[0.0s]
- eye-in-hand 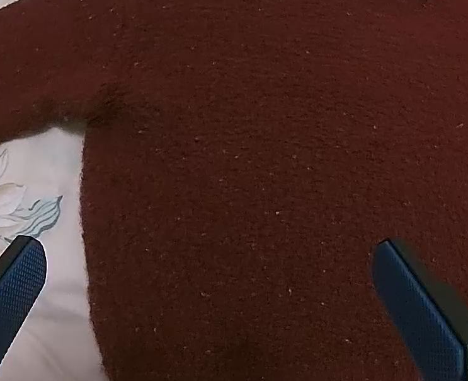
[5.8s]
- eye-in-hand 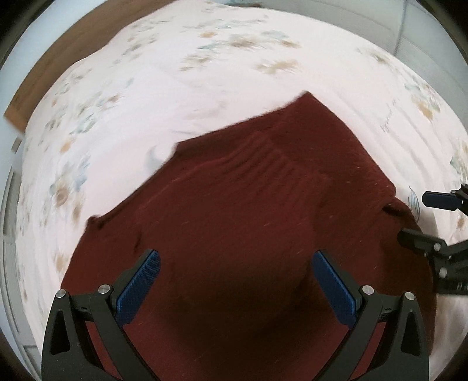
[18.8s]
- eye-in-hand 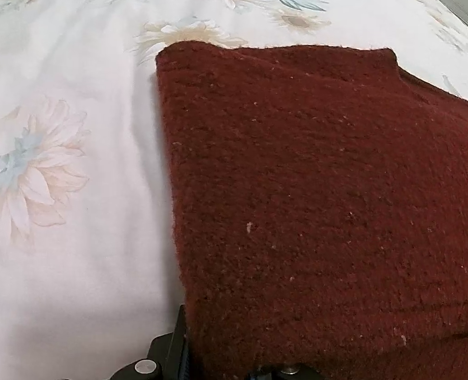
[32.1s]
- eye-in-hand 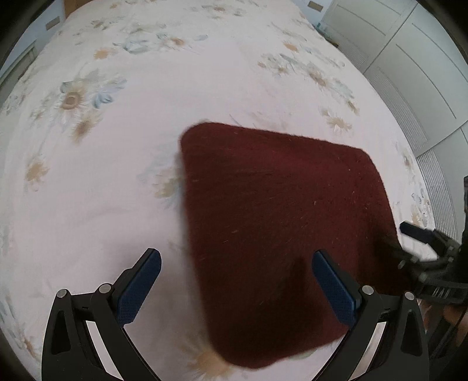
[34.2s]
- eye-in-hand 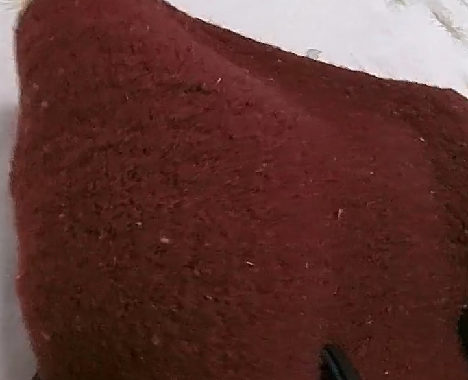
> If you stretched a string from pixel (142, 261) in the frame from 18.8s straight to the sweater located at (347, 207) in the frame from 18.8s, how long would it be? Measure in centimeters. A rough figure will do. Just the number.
9
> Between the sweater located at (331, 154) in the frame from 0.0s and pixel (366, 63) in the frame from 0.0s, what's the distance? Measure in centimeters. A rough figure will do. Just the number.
9
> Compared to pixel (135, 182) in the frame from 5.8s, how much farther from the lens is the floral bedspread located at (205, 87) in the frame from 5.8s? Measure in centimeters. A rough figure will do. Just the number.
5
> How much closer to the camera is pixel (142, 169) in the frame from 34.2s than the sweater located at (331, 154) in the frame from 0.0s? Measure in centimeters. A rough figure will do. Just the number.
16
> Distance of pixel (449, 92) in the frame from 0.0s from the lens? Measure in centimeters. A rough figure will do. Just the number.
27
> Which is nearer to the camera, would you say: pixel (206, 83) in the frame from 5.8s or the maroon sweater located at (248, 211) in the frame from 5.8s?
maroon sweater located at (248, 211) in the frame from 5.8s
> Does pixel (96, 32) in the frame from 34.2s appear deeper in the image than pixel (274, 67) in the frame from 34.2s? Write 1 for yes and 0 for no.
0
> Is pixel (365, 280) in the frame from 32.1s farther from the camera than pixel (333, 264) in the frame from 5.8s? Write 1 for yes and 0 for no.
1
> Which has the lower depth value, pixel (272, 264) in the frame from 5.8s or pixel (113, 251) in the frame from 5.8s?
pixel (272, 264) in the frame from 5.8s
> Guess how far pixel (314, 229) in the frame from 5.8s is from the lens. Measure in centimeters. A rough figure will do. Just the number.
14
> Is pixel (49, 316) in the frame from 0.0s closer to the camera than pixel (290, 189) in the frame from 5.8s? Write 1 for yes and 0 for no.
0
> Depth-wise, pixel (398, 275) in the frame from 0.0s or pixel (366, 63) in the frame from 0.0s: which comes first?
pixel (398, 275) in the frame from 0.0s
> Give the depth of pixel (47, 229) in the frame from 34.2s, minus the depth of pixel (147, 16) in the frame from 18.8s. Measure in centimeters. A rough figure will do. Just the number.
-12
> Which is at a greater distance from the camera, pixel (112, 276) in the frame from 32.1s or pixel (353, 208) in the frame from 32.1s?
pixel (353, 208) in the frame from 32.1s
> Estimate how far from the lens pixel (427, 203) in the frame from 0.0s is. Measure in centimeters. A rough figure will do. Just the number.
24
